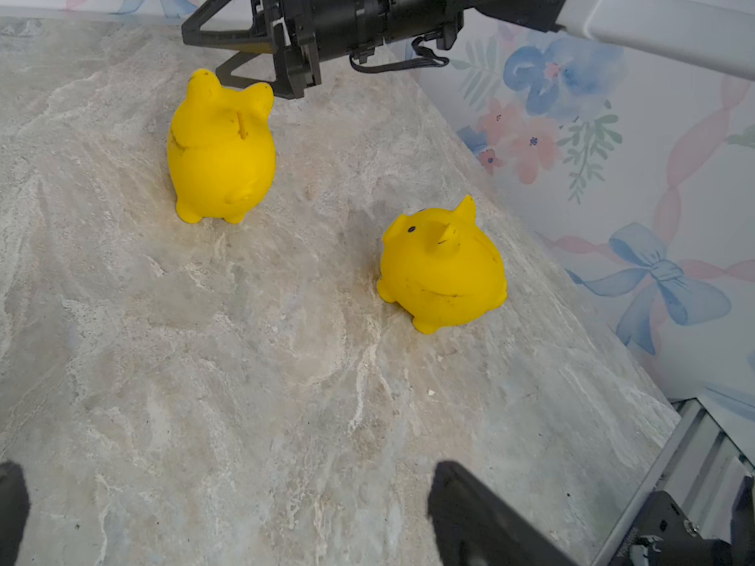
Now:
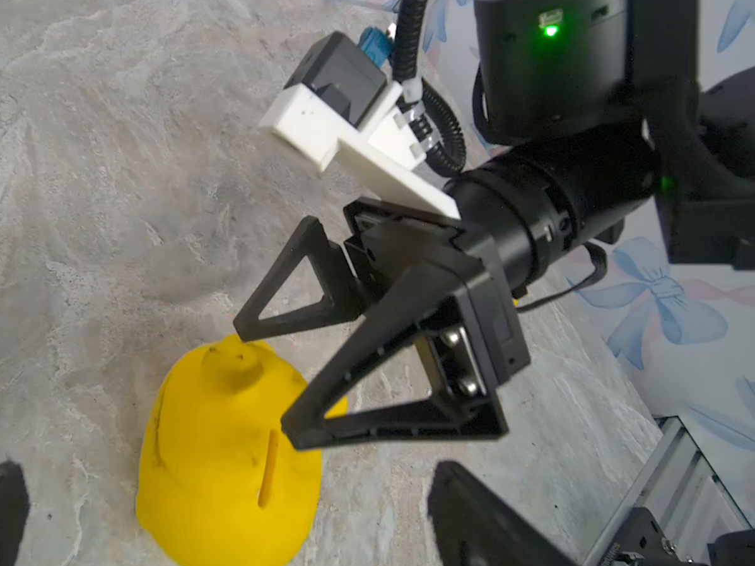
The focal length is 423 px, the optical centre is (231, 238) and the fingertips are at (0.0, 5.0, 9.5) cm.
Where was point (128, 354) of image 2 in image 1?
[139, 377]
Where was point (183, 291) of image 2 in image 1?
[186, 316]
